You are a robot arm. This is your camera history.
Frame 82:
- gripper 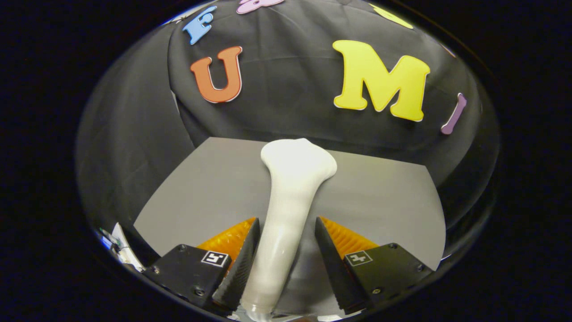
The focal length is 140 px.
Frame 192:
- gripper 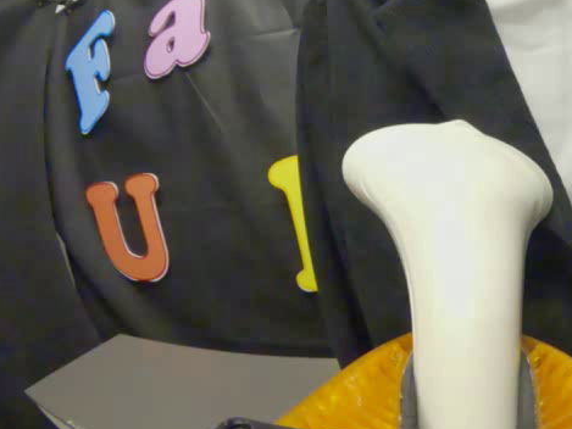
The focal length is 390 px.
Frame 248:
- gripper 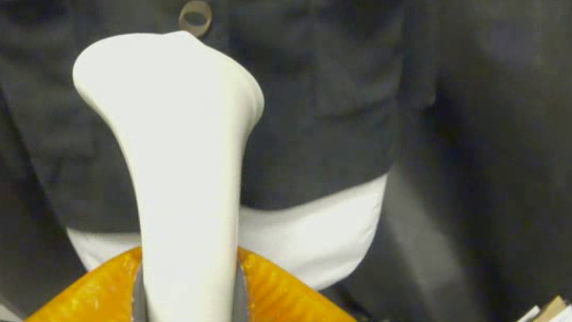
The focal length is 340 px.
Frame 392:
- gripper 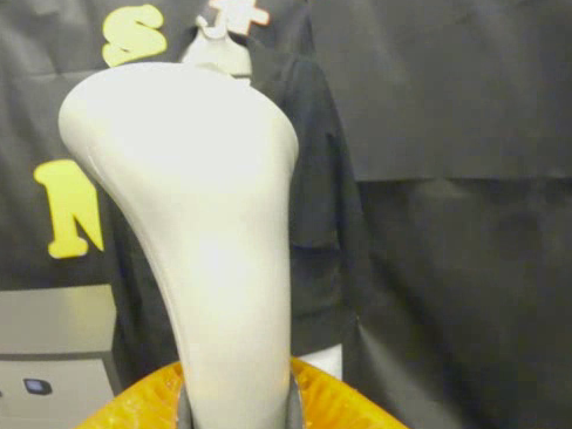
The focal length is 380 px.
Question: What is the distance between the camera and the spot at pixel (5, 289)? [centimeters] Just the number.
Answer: 85.7

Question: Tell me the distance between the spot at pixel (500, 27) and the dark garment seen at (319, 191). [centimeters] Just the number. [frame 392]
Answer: 54.2

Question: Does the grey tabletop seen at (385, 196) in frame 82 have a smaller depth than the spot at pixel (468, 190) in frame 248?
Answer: Yes

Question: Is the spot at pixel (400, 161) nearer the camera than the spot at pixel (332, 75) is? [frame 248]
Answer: No

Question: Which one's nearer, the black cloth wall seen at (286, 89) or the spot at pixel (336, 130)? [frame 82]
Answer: black cloth wall seen at (286, 89)

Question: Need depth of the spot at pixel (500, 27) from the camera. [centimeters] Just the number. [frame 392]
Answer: 57.1

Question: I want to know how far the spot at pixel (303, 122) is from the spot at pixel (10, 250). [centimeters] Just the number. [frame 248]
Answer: 30.7

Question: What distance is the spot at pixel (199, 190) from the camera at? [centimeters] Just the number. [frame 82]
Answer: 21.4

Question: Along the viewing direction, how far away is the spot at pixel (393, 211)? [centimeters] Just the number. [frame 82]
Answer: 16.8

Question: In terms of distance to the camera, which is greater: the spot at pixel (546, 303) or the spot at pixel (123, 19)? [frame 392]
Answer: spot at pixel (123, 19)

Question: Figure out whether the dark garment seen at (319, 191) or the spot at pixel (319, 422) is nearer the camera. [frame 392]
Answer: spot at pixel (319, 422)

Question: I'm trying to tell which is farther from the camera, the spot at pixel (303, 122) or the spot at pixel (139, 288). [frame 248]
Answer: spot at pixel (303, 122)

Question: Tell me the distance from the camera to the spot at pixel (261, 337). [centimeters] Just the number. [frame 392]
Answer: 11.3

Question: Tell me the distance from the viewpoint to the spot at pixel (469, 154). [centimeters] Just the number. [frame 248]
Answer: 58.6

